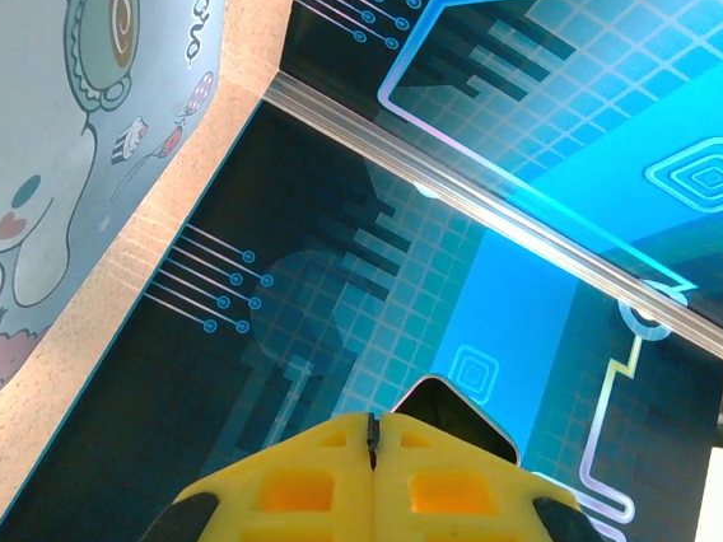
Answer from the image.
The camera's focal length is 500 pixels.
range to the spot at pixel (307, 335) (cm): 71.6
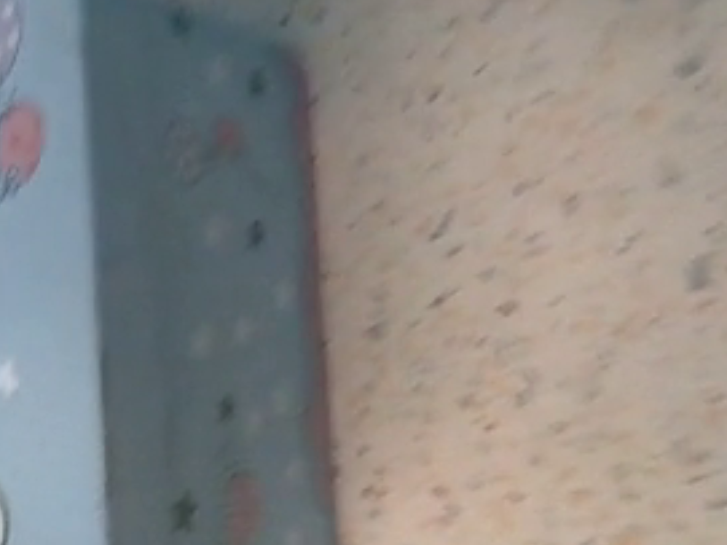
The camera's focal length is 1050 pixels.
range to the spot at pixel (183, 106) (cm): 18.0
